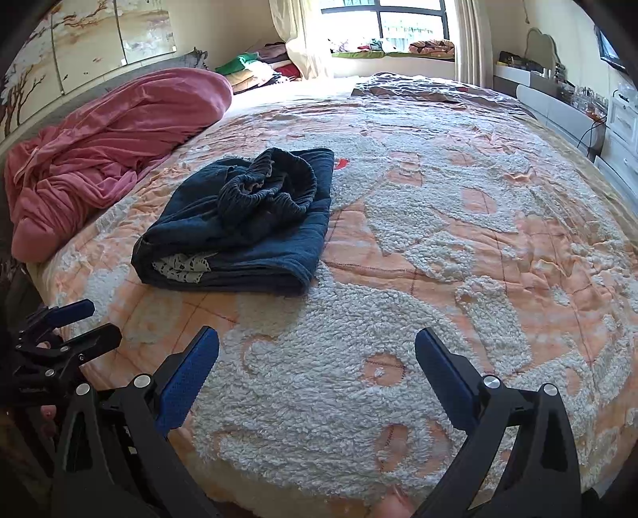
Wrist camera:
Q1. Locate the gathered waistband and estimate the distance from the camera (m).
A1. (271, 187), 0.222m

